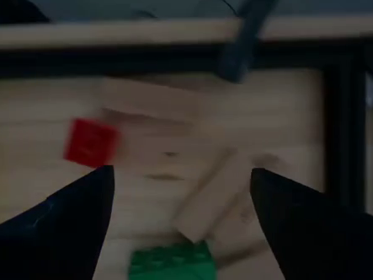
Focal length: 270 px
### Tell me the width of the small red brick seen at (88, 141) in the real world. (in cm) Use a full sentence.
In reality, the small red brick seen at (88, 141) is 3 cm wide.

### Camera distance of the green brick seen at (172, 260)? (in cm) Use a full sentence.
From the viewpoint of this photo, the green brick seen at (172, 260) is 20 cm away.

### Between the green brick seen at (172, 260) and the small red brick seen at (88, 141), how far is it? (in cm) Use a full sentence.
The estimated distance from the green brick seen at (172, 260) to the small red brick seen at (88, 141) is 11 cm.

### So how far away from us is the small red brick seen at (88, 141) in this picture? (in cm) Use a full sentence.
The range from the camera to the small red brick seen at (88, 141) is 20 cm.

